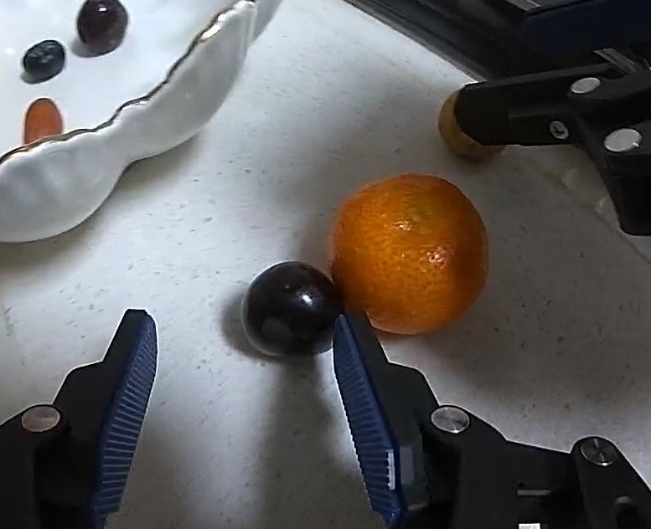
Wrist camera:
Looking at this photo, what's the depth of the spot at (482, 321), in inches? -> 6
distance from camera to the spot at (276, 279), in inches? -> 5
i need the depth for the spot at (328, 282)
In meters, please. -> 0.14
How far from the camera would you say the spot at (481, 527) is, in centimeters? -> 6
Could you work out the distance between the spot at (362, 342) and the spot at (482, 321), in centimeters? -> 6
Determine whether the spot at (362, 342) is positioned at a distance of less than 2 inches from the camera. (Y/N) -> N
